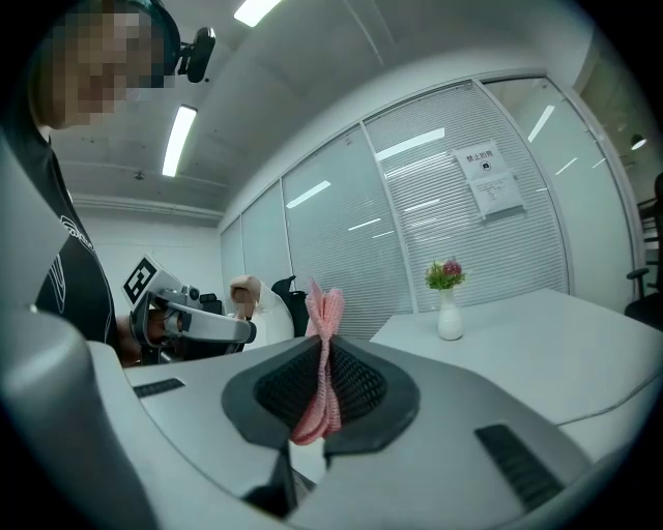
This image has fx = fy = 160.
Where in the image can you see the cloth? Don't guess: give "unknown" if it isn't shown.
(322, 357)

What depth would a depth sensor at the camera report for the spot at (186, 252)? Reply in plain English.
Close to 269 centimetres.

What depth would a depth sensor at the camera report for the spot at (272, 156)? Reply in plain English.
Looks like 195 centimetres.

